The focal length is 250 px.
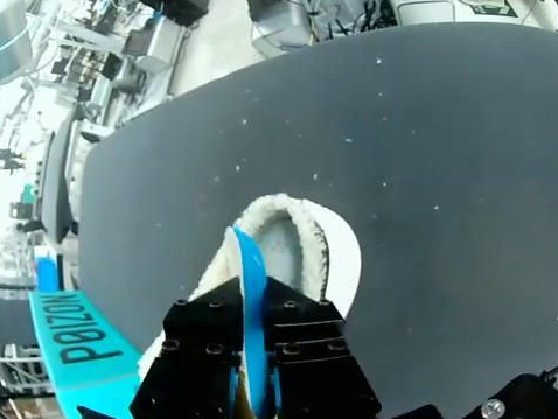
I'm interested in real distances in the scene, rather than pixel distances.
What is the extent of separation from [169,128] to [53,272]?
1277 millimetres

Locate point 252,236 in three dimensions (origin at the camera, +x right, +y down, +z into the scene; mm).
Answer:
(-15, 15, 138)

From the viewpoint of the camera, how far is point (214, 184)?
223 millimetres

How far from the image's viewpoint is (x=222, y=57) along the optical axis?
1300 mm

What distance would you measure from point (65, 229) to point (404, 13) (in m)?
1.634

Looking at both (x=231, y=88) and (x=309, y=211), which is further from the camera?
(x=231, y=88)

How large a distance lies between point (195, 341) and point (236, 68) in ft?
4.715

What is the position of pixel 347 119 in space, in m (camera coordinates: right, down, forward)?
(0.049, -0.062, 0.161)

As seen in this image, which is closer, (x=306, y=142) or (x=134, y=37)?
(x=306, y=142)

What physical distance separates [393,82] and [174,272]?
0.271m

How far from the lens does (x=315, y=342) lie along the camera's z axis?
7.3cm

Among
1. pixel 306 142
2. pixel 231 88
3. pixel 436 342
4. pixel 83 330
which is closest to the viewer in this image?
pixel 436 342

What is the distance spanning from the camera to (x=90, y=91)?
83.76 inches

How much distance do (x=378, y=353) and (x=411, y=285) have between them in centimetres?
5.1

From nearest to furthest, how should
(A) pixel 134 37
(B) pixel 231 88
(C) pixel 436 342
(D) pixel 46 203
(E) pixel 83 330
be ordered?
(C) pixel 436 342 < (B) pixel 231 88 < (E) pixel 83 330 < (D) pixel 46 203 < (A) pixel 134 37

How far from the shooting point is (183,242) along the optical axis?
0.789 ft

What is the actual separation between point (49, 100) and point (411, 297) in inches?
176.94

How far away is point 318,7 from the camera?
64.4 centimetres

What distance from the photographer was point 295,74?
7.29 inches

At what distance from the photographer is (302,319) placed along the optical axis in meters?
0.081

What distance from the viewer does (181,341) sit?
0.227 ft

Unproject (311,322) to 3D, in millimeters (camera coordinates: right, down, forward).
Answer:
(12, 39, 79)

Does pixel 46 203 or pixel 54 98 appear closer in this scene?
pixel 46 203
